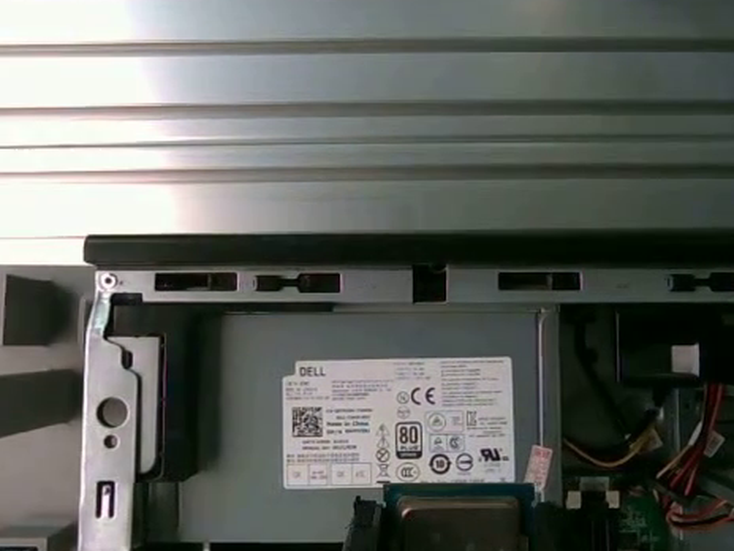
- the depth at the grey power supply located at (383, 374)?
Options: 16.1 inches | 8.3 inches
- 8.3 inches
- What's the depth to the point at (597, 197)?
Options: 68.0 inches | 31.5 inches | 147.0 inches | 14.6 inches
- 14.6 inches
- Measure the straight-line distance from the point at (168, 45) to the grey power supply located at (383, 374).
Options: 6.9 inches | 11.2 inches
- 11.2 inches
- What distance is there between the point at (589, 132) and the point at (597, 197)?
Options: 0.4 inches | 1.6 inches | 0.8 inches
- 1.6 inches
